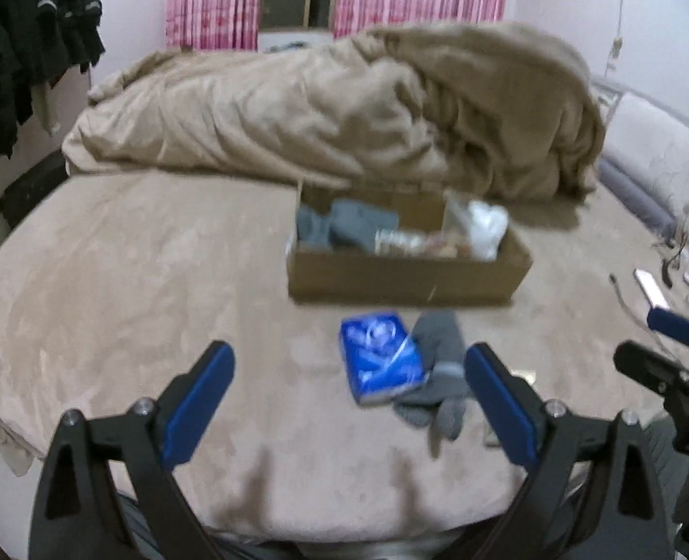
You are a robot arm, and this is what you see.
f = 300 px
Which is closest to the camera between the heaped blanket @ column 350, row 111 and the bed @ column 107, row 291? the bed
Say whether the grey glove @ column 345, row 228 sits closer to the lens than the white cloth @ column 488, row 230 does. yes
How far back from the lens is the blue pack @ column 381, row 356? No need to be exact. 234 mm
What's the spatial distance between the white cloth @ column 488, row 230 and the heaped blanket @ column 350, row 111? No need to be exact. 258 mm
how far the bed @ column 107, row 291 from pixel column 357, row 313
No need to be exact. 282 mm
How far into the scene is the cardboard box @ column 408, row 279, counting from the camera? No need to be exact. 274 mm
How much is the distance from pixel column 251, row 275 to the cardboard box @ column 408, row 279? No need to be exact. 161 mm
